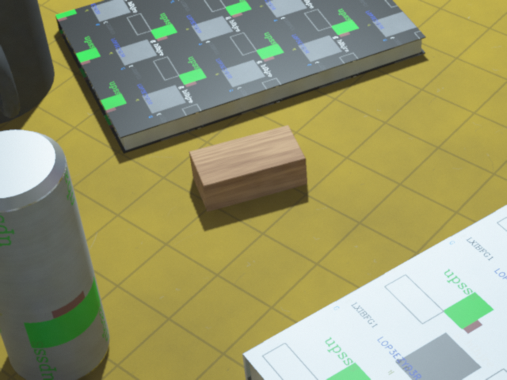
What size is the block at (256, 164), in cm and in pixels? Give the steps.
Physical span ≈ 6.5 cm
Opposite edges: (195, 182), (302, 152)
Span in pixels = √((302 - 195)² + (182 - 152)²) = 111 px
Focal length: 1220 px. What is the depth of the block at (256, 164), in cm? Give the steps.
Depth = focal length · physical span / span in pixels = 1220 · 6.5 / 111 = 71.4 cm
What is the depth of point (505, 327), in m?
0.594
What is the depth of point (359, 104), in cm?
76.3
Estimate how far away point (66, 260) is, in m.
0.567
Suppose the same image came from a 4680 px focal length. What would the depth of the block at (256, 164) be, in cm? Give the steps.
Depth = focal length · physical span / span in pixels = 4680 · 6.5 / 111 = 274.1 cm
